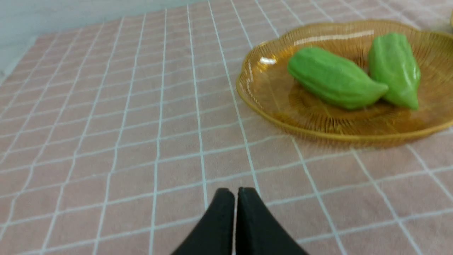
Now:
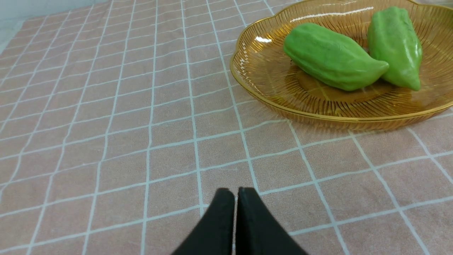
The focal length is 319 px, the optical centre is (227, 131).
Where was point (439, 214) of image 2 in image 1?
[436, 227]
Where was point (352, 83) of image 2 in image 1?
[353, 101]
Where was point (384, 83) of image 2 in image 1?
[384, 102]
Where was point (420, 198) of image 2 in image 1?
[418, 212]
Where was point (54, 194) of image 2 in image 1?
[65, 203]
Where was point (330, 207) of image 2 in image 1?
[331, 218]
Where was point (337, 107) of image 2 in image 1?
[338, 124]
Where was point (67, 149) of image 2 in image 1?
[78, 161]
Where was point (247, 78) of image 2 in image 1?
[252, 96]
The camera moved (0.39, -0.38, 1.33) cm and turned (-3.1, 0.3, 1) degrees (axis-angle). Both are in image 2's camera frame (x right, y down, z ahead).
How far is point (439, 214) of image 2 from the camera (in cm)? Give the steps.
Same point in image 1: (436, 227)
Lens distortion: small
Without the rotation = (436, 227) rotated by (3.1, -0.3, -1) degrees = (432, 205)
Parallax in y = 205 - 214 = -9 px, too small to triangulate
Depth by eye: about 22.4 cm
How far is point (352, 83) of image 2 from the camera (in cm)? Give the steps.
Same point in image 1: (353, 101)
Lens distortion: small
Without the rotation = (353, 101) rotated by (3.1, -0.3, -1) degrees = (351, 81)
Parallax in y = 81 - 83 = -2 px, too small to triangulate
Depth by eye: about 30.8 cm
